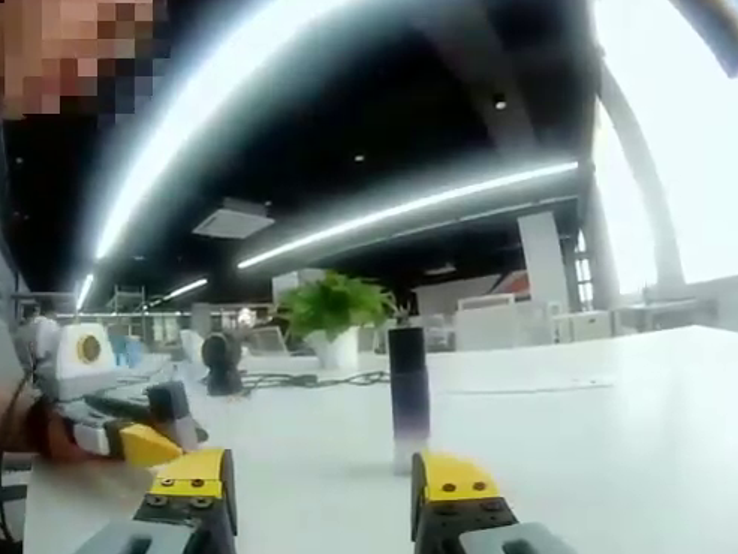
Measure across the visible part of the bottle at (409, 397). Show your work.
Real size ≈ 2.9 cm
Endpoints: (390, 399), (428, 397)
Apparent size = √((428 − 390)² + (399 − 397)²) = 38 px
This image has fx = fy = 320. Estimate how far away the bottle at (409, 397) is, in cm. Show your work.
Depth = focal length × real size ÷ apparent size = 320 × 2.9 ÷ 38 = 24.4 cm
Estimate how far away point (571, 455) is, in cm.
18.4
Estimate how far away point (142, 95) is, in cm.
167.9
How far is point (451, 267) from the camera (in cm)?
512.9
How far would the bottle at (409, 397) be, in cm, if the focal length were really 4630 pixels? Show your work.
Depth = focal length × real size ÷ apparent size = 4630 × 2.9 ÷ 38 = 353.3 cm
